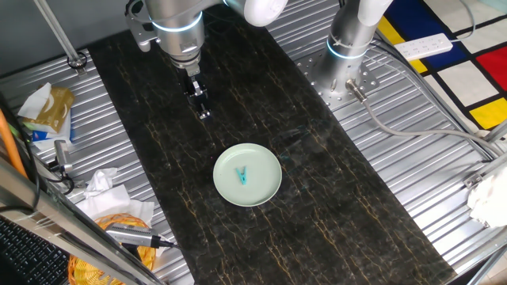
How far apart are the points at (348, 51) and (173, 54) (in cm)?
54.5
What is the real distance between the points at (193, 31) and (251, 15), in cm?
13.6
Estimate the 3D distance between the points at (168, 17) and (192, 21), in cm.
4.7
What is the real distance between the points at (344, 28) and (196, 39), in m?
0.464
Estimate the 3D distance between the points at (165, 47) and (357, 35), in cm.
54.1
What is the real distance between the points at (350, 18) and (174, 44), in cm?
49.9
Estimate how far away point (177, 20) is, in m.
0.659
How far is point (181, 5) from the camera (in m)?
0.635
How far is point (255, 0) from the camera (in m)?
0.606
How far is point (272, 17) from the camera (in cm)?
65.6
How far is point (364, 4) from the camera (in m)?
0.887
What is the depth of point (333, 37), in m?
1.058
